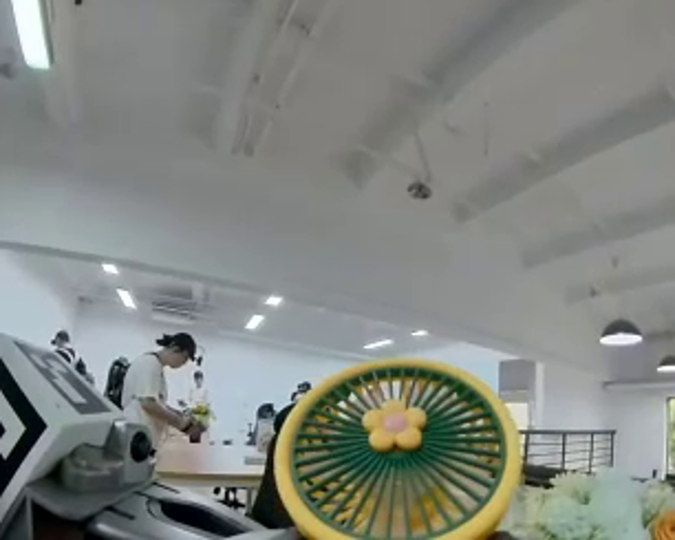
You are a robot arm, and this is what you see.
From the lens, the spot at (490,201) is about 365cm away.
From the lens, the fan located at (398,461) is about 8cm away.
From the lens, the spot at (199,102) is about 288cm away.
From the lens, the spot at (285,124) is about 319cm away.
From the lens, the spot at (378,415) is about 9cm away.
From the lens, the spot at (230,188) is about 330cm away.
